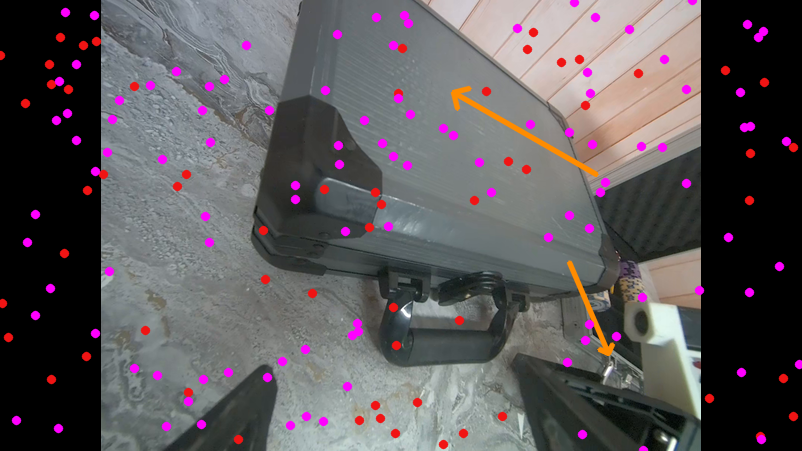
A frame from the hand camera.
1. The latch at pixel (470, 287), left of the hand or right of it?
right
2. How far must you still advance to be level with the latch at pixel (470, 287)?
about 8.4 cm
